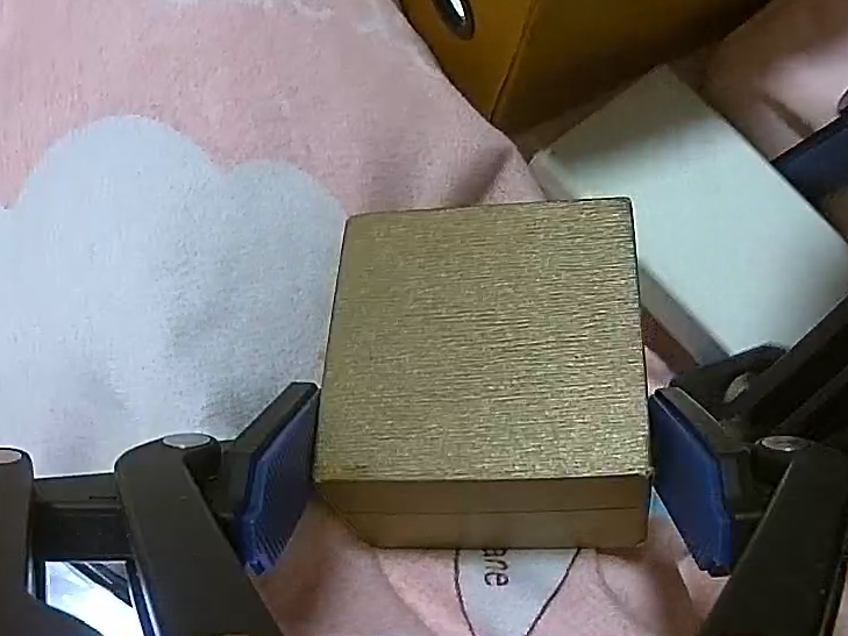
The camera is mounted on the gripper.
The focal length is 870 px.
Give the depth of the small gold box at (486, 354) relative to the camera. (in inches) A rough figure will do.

5 in

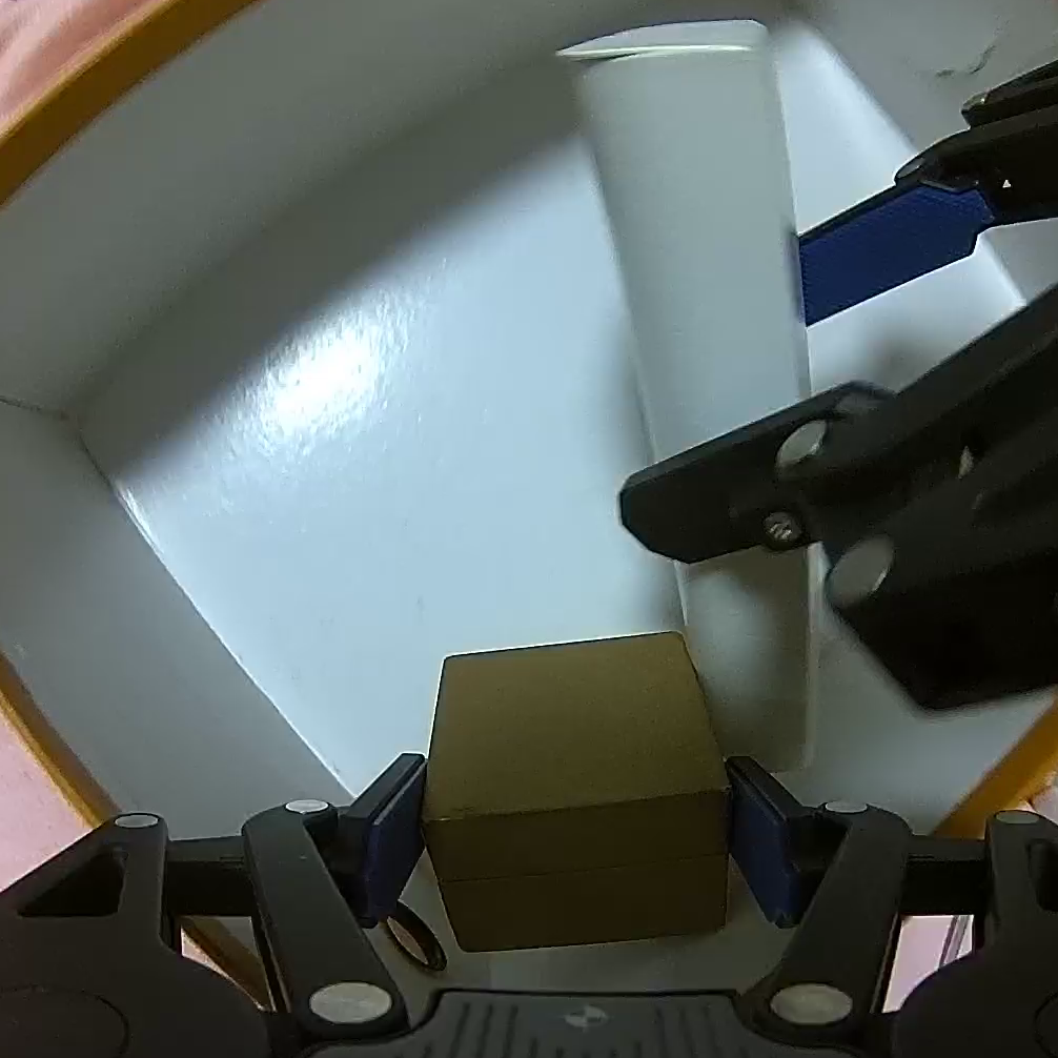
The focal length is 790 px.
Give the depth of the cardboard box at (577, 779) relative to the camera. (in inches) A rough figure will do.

5 in

